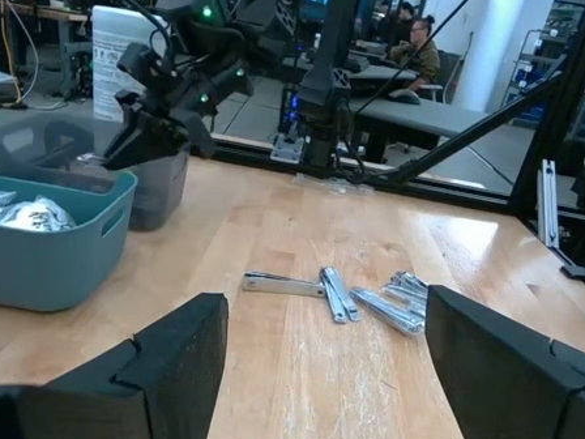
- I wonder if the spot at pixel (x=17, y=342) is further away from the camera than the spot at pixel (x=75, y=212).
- no
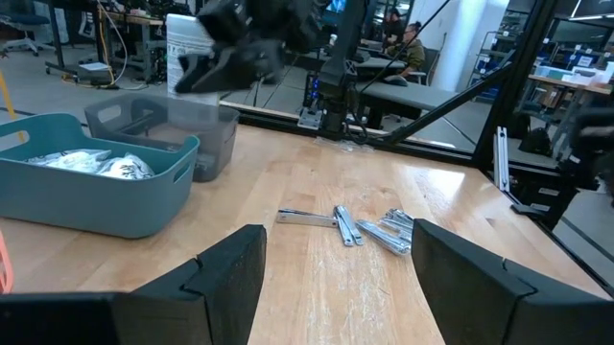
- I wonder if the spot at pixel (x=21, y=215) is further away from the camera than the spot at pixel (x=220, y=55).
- no
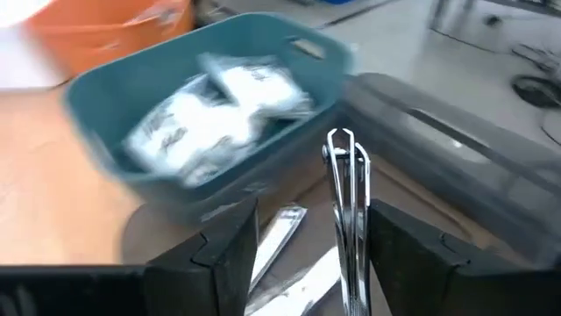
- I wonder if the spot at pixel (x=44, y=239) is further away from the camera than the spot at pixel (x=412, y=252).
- yes
